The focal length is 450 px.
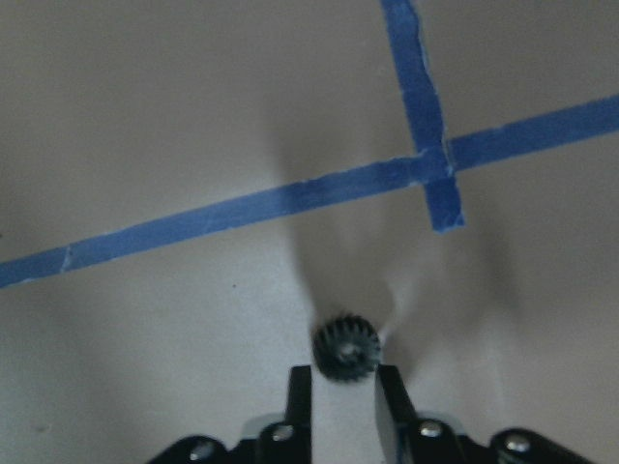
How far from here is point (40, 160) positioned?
16.0 cm

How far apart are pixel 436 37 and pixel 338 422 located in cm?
13.8

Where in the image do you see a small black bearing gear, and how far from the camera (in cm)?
[345, 350], 15.4 cm

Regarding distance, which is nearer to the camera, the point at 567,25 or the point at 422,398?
the point at 567,25

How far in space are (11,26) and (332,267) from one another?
5.24 inches

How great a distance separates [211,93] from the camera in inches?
5.57

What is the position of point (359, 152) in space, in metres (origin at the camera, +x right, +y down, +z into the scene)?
(0.014, -0.024, 0.139)

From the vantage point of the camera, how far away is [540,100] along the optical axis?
126 millimetres

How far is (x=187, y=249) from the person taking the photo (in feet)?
0.525

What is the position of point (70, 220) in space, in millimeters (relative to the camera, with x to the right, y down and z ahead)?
(-91, -3, 165)

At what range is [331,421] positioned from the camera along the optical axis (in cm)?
17.1

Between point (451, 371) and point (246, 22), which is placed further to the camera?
point (451, 371)

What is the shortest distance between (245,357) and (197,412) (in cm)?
3.6

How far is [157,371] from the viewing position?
0.179 metres

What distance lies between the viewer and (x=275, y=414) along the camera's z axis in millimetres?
175

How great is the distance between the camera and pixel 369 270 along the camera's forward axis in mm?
150

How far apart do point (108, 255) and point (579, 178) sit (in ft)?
0.525
